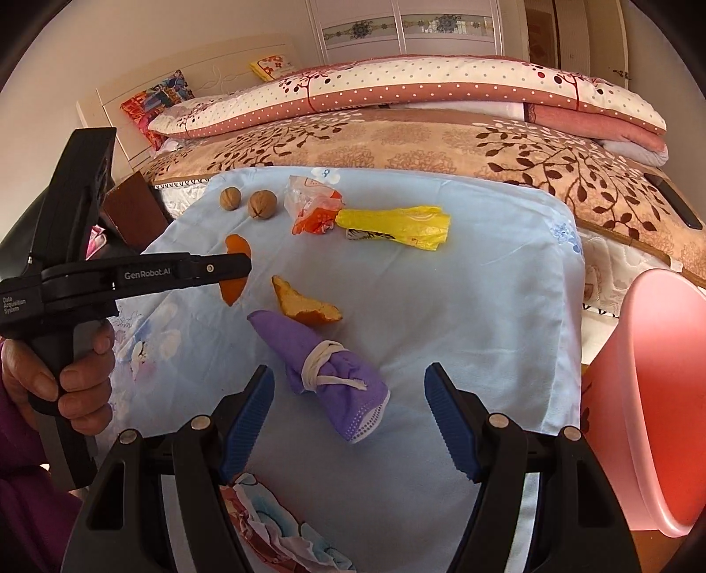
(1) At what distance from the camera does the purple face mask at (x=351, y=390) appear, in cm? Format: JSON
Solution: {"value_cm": 13}
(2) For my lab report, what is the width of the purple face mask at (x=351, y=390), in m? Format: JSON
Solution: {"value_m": 0.04}
